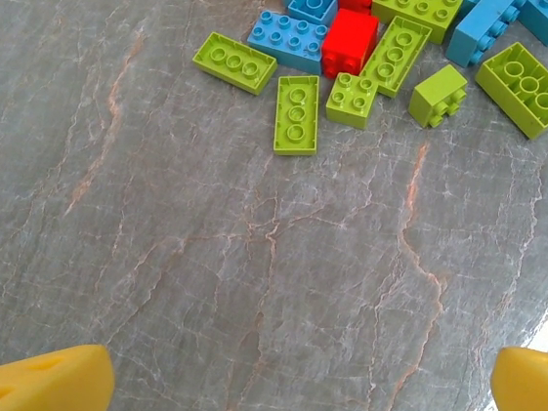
Prompt: As the picture shows it, must the lime green brick @ (247, 68) be moved right or left so that it lines up with the unmoving gripper?
Options: left | right
Response: right

Prompt: State whether the lime green brick @ (247, 68) lies to the right or left of the red lego brick @ (350, 44) as seen in the image.
Options: right | left
Response: left

Prompt: After a forward step of 4.3 inches, would the gripper's fingertips sit short of the lime green brick @ (247, 68)?
Options: No | Yes
Response: Yes

Prompt: Is the small lime brick @ (352, 98) situated within 20 inches of the tips of the gripper's fingers, straight-line?
Options: Yes | No
Response: Yes

